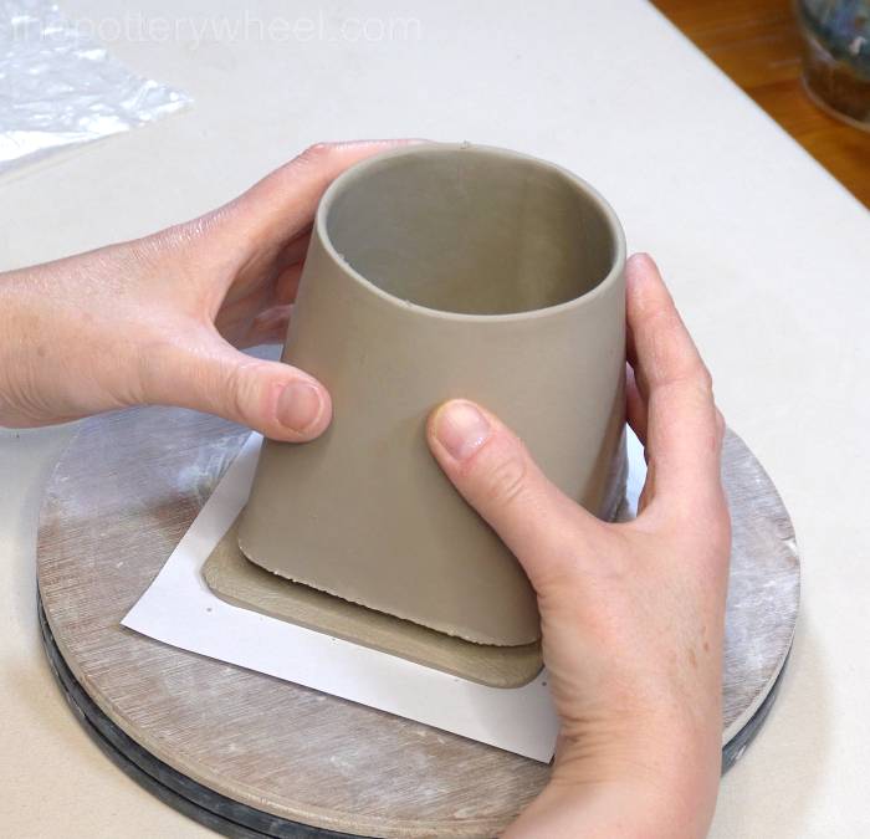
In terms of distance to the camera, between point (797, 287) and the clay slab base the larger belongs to point (797, 287).
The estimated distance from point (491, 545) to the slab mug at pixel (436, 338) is 6.4 cm.
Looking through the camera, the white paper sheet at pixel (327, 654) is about 53.4 cm away.
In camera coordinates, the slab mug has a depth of 48.3 cm.
